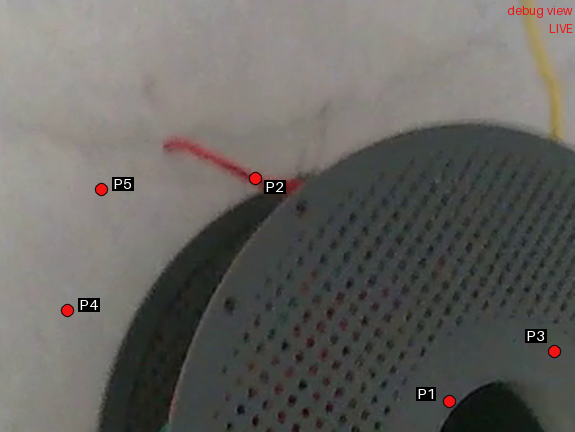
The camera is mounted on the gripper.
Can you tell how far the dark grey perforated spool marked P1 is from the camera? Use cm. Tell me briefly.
Roughly 19.7 centimeters.
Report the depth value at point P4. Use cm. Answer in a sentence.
It's 22.4 centimeters away.
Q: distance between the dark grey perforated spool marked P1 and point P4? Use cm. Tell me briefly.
About 11.3 centimeters.
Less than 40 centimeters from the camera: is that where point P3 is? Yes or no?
yes
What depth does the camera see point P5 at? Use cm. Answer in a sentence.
The depth is 23.5 centimeters.
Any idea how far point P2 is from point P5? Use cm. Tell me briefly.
Roughly 5.2 centimeters.
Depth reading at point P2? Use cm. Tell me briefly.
About 25.8 centimeters from the camera.
